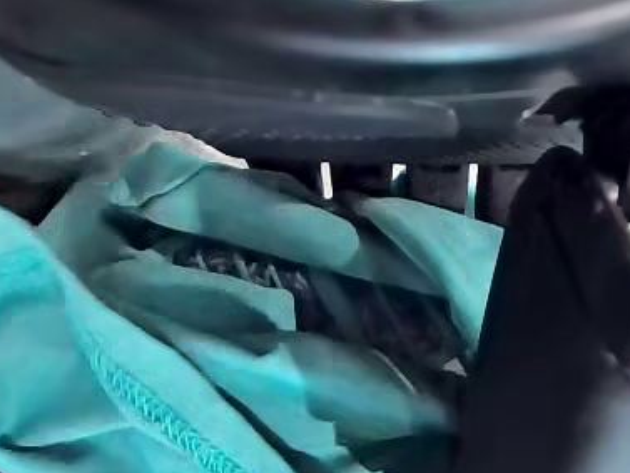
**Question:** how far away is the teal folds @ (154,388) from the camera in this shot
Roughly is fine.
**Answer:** 0.09 meters

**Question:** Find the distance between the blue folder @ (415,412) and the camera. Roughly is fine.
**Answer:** no blue folder in this image

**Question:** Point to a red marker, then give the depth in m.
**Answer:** no red marker in this image

